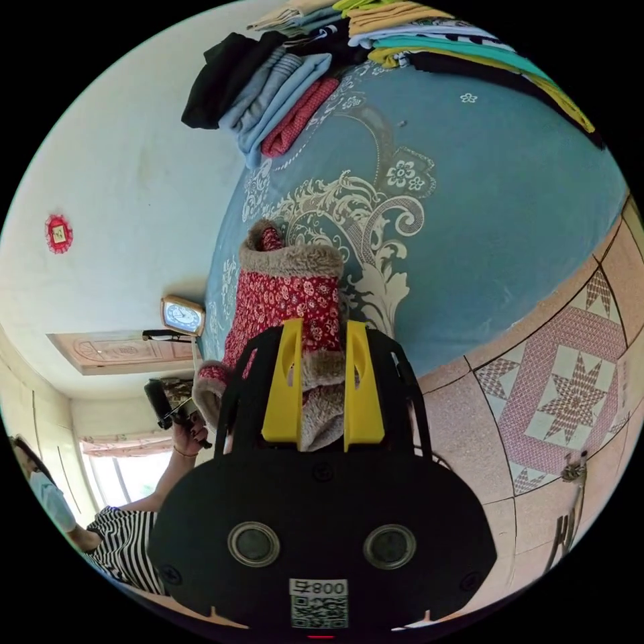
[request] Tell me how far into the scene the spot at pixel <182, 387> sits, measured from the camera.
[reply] approximately 167.0 centimeters
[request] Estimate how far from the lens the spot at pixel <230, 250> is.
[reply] approximately 59.3 centimeters
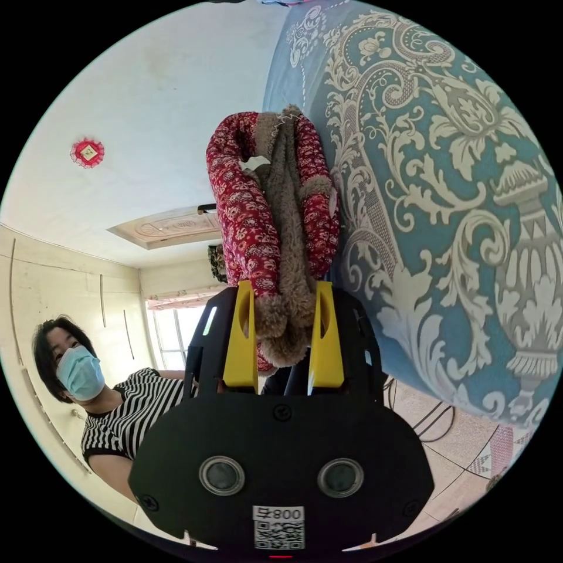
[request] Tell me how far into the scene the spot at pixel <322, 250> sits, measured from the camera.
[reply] approximately 12.7 centimeters
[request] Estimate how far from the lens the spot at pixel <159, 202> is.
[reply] approximately 94.7 centimeters
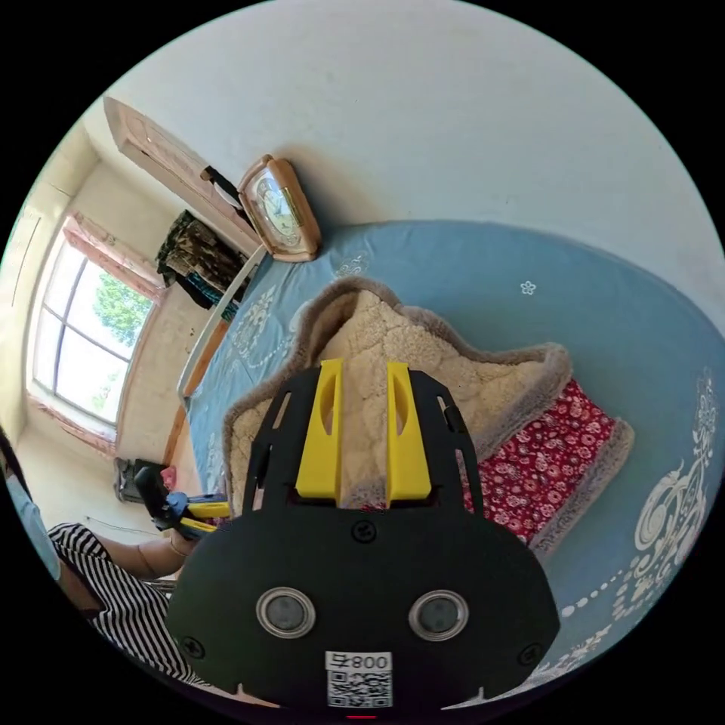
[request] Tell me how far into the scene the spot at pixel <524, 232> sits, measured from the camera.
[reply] approximately 22.6 centimeters
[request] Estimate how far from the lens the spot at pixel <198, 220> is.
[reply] approximately 104.0 centimeters
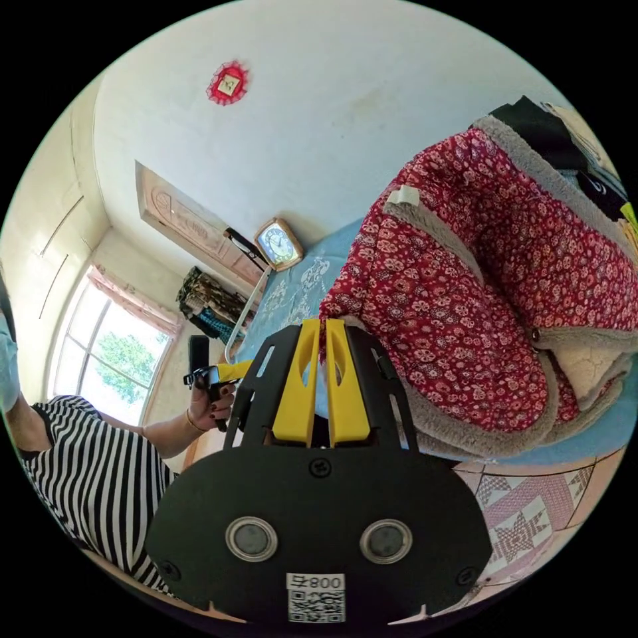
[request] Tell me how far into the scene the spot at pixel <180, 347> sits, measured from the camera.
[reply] approximately 213.8 centimeters
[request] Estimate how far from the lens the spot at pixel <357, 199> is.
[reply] approximately 73.3 centimeters
